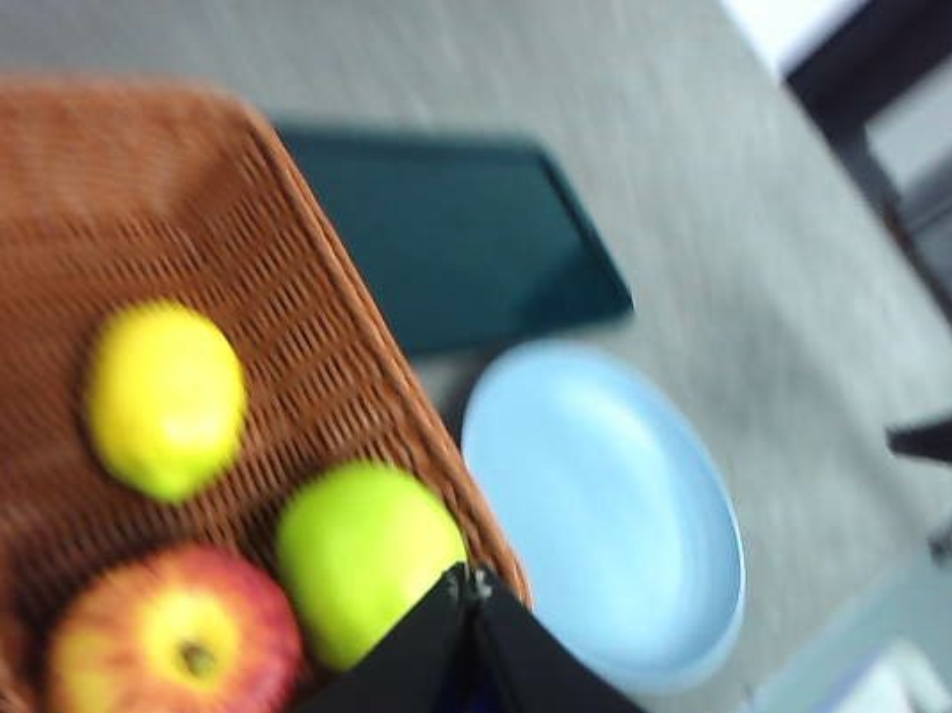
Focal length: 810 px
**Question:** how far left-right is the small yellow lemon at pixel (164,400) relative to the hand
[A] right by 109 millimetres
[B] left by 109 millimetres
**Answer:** [B]

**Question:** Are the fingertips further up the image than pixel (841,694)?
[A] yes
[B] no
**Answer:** [A]

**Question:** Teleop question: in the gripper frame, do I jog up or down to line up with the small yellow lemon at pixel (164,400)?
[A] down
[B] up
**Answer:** [A]

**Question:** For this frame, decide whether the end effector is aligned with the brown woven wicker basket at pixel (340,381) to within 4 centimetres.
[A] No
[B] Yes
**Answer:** [A]

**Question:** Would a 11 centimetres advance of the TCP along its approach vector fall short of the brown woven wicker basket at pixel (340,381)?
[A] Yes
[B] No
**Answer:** [A]

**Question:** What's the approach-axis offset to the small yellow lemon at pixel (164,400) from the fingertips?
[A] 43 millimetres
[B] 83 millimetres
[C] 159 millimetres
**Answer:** [C]

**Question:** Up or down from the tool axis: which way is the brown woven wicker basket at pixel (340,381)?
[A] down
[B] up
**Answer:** [A]

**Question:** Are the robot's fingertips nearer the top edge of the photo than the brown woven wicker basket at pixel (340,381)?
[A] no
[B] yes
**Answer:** [A]

